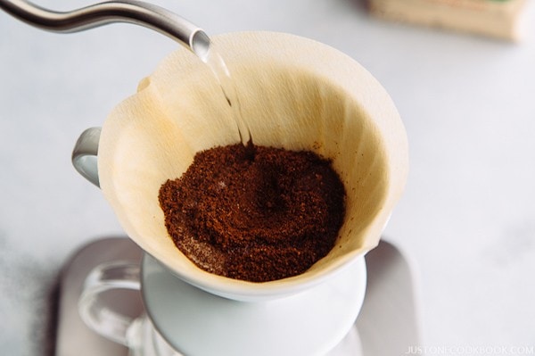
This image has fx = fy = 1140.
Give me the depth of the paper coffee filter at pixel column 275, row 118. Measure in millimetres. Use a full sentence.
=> The distance between the lens and the paper coffee filter at pixel column 275, row 118 is 492 millimetres.
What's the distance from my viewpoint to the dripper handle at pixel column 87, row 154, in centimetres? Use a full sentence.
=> The range from the camera to the dripper handle at pixel column 87, row 154 is 45.3 centimetres.
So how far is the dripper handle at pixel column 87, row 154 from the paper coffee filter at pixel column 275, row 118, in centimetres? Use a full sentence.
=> The estimated distance from the paper coffee filter at pixel column 275, row 118 to the dripper handle at pixel column 87, row 154 is 8.6 centimetres.
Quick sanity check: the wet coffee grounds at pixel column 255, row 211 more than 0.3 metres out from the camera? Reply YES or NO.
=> YES
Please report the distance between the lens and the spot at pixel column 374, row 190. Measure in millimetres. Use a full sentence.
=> The spot at pixel column 374, row 190 sits 444 millimetres from the camera.
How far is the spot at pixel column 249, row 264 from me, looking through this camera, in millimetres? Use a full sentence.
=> Looking through the camera, the spot at pixel column 249, row 264 is about 445 millimetres away.
